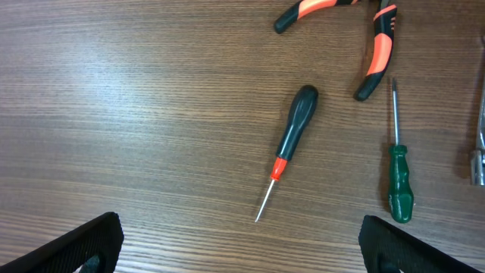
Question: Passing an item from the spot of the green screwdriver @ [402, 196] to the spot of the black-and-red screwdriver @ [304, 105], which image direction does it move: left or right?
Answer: Left.

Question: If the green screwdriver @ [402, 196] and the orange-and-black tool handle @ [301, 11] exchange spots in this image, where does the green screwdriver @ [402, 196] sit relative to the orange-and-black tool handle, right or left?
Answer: Left.

